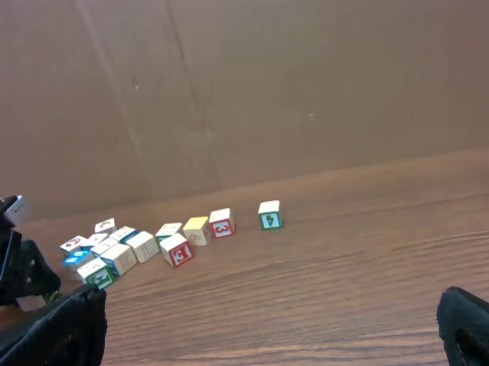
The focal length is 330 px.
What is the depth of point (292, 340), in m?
0.30
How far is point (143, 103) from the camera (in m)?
0.59
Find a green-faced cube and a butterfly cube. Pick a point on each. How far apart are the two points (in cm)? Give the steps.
Green-faced cube: at (270, 219), depth ≈ 47.7 cm
Butterfly cube: at (175, 245), depth ≈ 43.8 cm
Offset in the image plane ≈ 12.8 cm
Depth offset = 47.7 − 43.8 = 3.9 cm
Total distance = √(offset in the image plane² + depth offset²) = √(12.8² + 3.9²) = 13.4 cm
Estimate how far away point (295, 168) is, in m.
0.63
